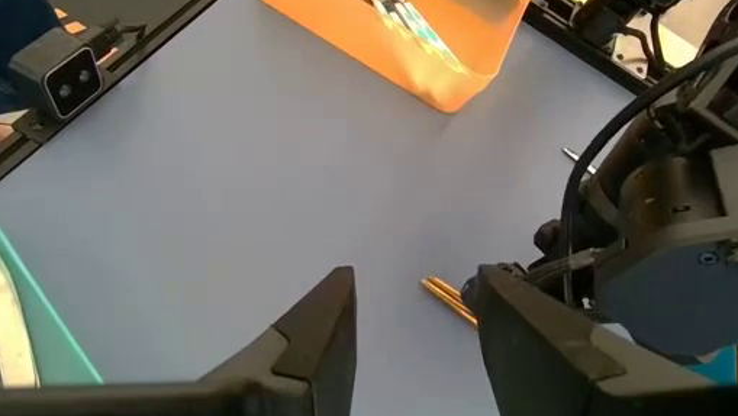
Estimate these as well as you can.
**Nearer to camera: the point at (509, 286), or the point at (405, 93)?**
The point at (509, 286).

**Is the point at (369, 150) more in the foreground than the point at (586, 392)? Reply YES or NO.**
NO.

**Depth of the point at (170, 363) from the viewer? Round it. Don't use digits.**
Thirty centimetres.

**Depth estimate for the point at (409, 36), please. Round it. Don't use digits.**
Forty-two centimetres.

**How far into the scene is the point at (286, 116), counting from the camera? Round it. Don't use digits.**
Forty-one centimetres.

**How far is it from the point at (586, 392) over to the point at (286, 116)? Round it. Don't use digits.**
Thirty-eight centimetres.

